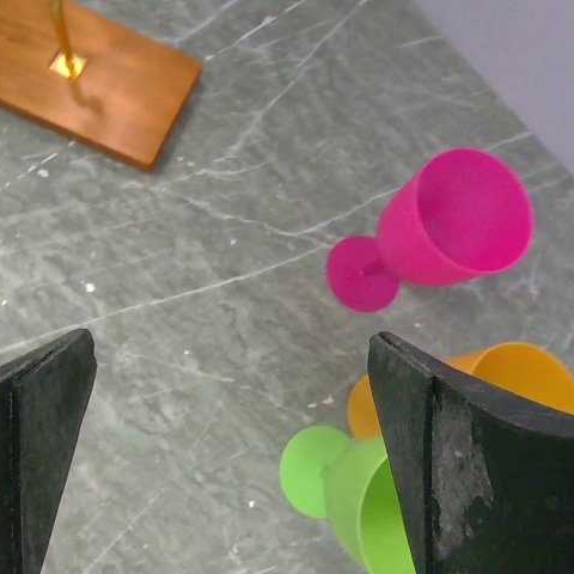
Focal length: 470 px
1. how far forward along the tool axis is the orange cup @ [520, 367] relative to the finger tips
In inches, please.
2.4 in
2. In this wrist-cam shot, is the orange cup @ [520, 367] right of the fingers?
Yes
